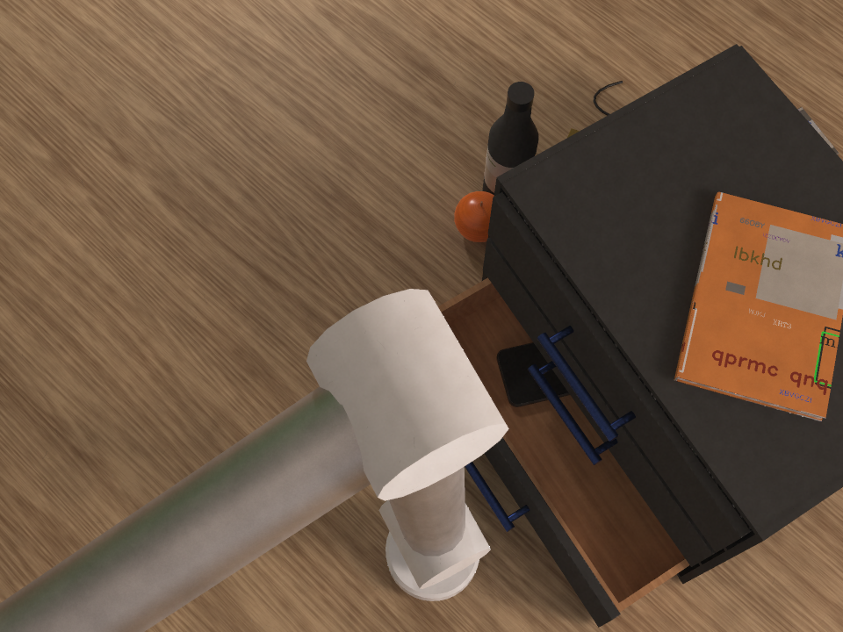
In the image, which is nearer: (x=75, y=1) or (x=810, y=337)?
(x=810, y=337)

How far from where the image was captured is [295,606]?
3.906ft

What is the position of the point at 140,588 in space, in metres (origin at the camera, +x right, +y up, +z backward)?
(-0.159, -0.154, -0.589)

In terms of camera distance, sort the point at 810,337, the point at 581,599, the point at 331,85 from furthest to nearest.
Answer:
the point at 331,85, the point at 581,599, the point at 810,337

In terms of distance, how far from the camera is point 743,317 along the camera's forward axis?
0.986 metres

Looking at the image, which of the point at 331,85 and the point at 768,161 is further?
the point at 331,85

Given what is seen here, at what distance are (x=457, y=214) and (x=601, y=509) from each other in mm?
404

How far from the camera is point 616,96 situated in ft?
4.727

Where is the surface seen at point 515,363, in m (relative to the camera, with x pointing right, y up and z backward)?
(0.114, -0.058, -1.277)

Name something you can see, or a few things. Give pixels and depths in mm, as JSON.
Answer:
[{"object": "bottle", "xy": [511, 135], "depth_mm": 1222}]

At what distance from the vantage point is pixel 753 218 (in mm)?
1025

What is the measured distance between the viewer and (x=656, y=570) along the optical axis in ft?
3.921

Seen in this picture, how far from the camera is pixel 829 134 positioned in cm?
141.9

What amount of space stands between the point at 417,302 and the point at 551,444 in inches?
28.00

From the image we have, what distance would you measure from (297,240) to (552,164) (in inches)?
16.70

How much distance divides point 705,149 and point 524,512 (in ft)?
1.446

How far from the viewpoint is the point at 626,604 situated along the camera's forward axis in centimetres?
111.5

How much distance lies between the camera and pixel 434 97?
1.439 m
